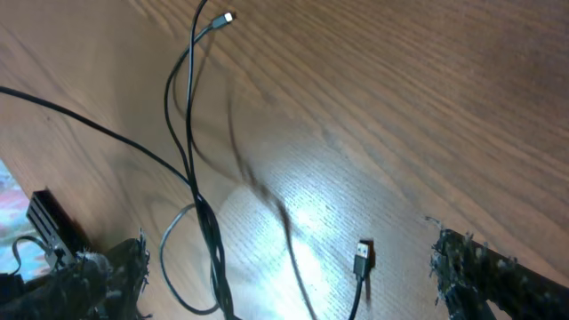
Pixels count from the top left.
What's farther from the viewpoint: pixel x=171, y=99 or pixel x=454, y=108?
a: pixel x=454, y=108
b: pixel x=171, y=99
b
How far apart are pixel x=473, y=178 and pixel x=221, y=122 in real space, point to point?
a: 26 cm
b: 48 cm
a
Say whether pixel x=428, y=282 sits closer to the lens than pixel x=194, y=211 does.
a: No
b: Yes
b
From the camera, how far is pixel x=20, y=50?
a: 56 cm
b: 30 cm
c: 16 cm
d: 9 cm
a
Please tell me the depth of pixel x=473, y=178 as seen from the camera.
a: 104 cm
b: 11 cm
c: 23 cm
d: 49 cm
c
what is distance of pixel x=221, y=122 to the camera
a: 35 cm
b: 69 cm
a
